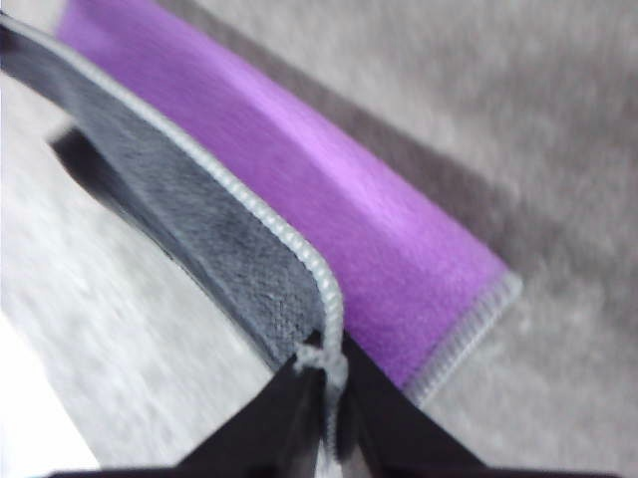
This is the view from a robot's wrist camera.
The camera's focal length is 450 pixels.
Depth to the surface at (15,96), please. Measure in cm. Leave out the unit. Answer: 33.1
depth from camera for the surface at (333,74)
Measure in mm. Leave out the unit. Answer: 171
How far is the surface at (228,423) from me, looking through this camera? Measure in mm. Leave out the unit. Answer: 78
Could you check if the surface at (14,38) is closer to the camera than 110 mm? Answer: no
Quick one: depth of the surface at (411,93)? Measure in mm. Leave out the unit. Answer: 154
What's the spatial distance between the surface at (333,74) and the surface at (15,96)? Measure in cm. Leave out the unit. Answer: 28.4
